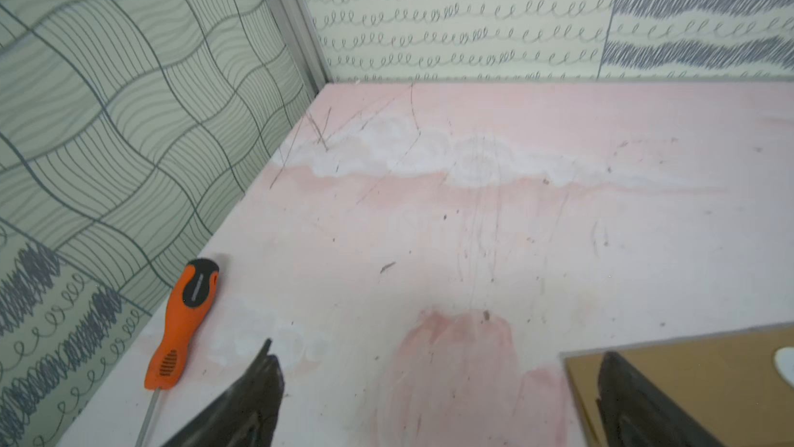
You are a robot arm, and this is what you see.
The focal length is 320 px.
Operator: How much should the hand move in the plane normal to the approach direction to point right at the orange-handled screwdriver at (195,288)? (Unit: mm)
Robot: 179 mm to the left, 79 mm down
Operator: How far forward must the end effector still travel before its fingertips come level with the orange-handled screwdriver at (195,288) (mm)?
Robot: 118 mm
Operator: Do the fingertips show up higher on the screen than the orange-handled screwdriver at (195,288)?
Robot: no
